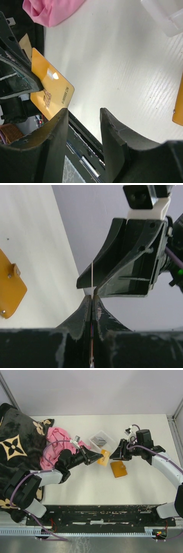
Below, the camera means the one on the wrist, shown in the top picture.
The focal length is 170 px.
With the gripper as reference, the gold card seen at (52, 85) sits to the left.
